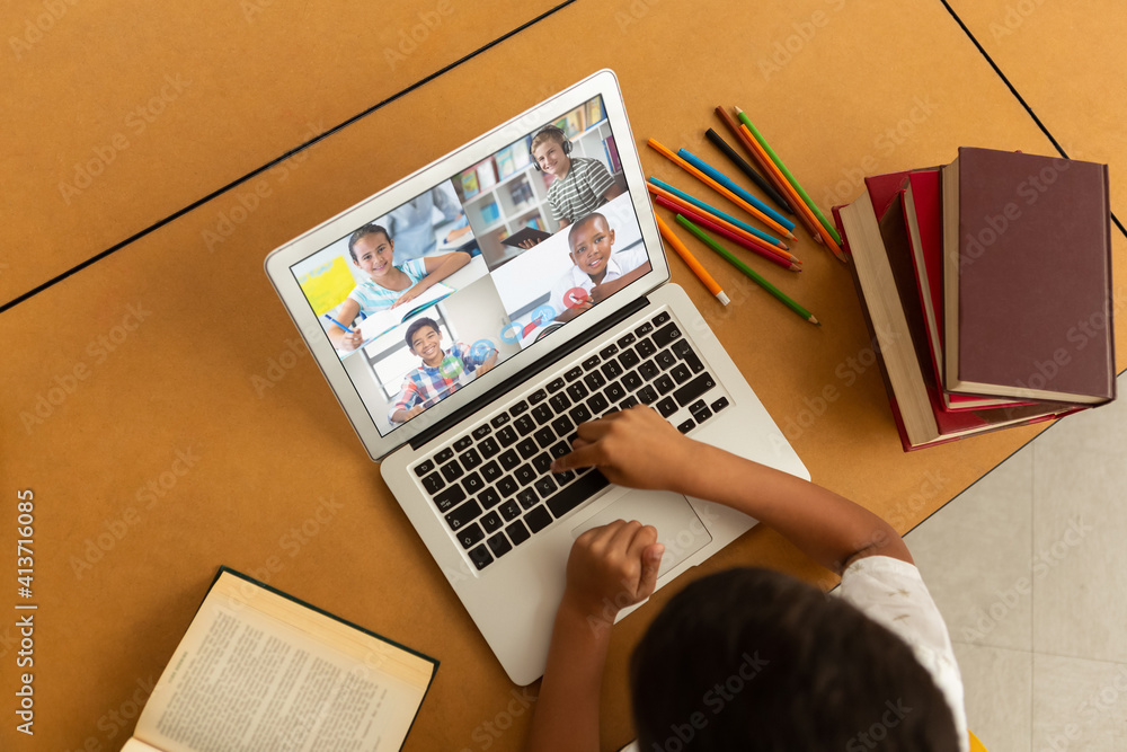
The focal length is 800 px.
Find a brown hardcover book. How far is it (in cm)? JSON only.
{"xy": [1028, 277], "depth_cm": 65.3}
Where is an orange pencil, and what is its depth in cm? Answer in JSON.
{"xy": [719, 188], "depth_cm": 77.8}
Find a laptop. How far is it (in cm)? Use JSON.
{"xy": [523, 359], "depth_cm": 69.2}
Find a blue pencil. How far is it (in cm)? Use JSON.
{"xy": [717, 212], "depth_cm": 77.1}
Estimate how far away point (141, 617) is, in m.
0.674
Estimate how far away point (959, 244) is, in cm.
65.4
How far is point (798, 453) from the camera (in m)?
0.741
